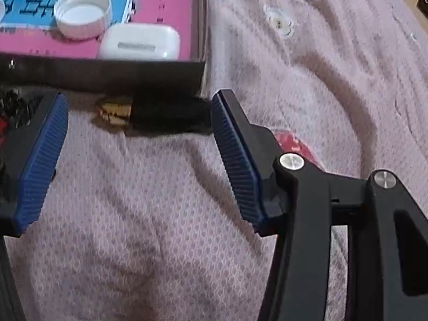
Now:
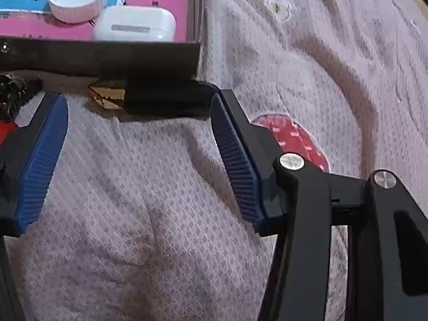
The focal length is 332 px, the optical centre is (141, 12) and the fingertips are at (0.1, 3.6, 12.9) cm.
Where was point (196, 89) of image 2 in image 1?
[200, 106]
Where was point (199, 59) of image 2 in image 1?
[203, 76]
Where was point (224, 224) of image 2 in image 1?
[227, 236]
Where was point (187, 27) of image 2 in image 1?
[191, 45]
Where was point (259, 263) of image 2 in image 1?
[260, 273]
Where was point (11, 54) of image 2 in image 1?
[18, 70]
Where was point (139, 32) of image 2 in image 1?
[144, 50]
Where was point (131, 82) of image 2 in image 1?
[137, 99]
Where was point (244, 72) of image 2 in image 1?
[247, 89]
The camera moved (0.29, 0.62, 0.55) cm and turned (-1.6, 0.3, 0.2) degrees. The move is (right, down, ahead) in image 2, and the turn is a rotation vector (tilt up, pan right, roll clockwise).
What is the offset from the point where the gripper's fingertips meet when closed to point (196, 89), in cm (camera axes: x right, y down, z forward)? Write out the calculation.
Same point in image 1: (200, 106)
Lens distortion: small
Corrected for the turn = (200, 106) rotated by (1.6, -0.3, -0.2) degrees = (198, 96)
Disparity in y = 96 − 89 = 7 px, too small to triangulate
Estimated depth ≈ 20.3 cm
Right of the camera ≈ 3.5 cm
Down from the camera ≈ 4.8 cm
From the fingertips = (right, down, depth) − fingertips = (3.5, 4.8, 20.3) − (0.1, 3.6, 12.9) = (3.4, 1.2, 7.4) cm
Between the fingers? no
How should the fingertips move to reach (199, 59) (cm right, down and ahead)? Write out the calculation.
Same point in image 1: (203, 76)
Lens distortion: small
Corrected for the turn = (203, 76) rotated by (1.6, -0.3, -0.2) degrees = (201, 66)
Disparity in y = 66 − 59 = 7 px, too small to triangulate
Estimated depth ≈ 21.3 cm
Right of the camera = (x − centre x) × depth / focal length = (199 − 141) × 21.3 / 332 = 3.7 cm
Down from the camera = (y − centre y) × depth / focal length = (59 − 12) × 21.3 / 332 = 3.0 cm
From the fingertips = (right, down, depth) − fingertips = (3.7, 3.0, 21.3) − (0.1, 3.6, 12.9) = (3.6, -0.6, 8.4) cm
Between the fingers? no
